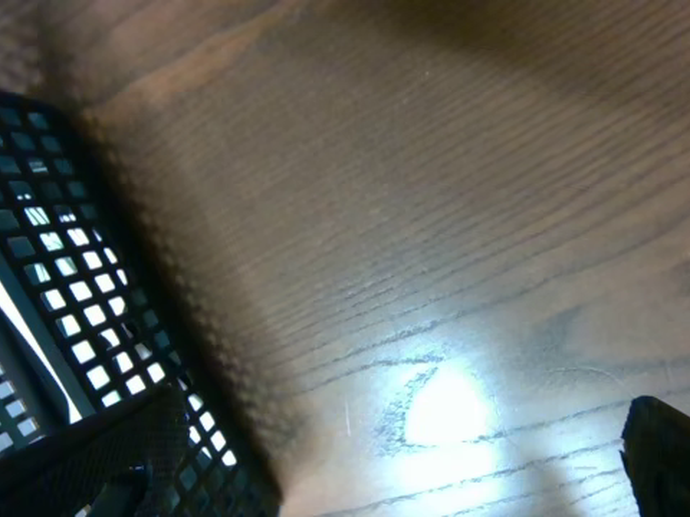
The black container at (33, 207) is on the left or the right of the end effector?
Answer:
Left
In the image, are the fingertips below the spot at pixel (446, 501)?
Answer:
No
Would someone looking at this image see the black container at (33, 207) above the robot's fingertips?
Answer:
Yes
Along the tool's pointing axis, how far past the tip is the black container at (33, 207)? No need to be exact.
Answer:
Approximately 11 cm
